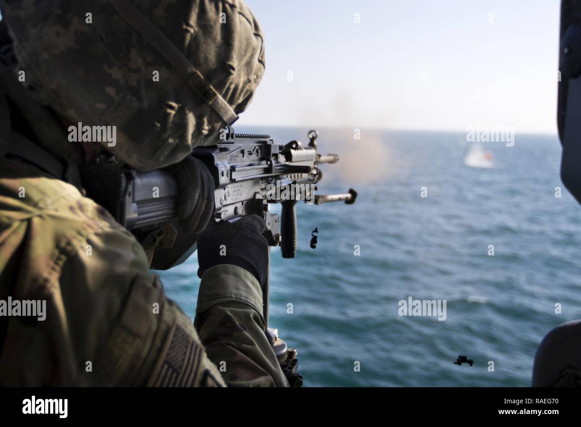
<question>What's nearer the camera in this picture, the black tactical glove @ column 193, row 193 or the machine gun @ column 234, row 197?</question>
<answer>the black tactical glove</answer>
<question>How far off is the machine gun @ column 234, row 197 from the black tactical glove @ column 193, row 193?</question>
<answer>0.22 meters</answer>
